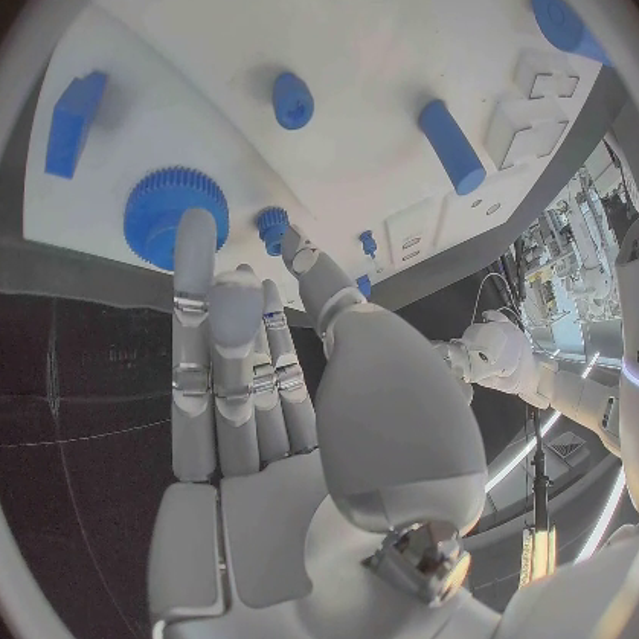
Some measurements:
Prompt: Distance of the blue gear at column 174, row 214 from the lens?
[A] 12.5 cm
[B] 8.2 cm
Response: B

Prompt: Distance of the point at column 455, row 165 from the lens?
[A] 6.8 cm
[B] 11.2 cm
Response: A

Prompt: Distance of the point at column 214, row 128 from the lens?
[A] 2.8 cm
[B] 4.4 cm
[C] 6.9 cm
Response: C

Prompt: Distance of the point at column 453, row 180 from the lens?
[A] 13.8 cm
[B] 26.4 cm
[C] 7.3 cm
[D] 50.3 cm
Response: C

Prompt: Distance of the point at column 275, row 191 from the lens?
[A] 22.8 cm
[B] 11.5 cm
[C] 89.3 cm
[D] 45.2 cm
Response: B

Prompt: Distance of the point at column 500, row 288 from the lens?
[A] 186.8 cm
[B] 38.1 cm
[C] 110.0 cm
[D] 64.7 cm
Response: D

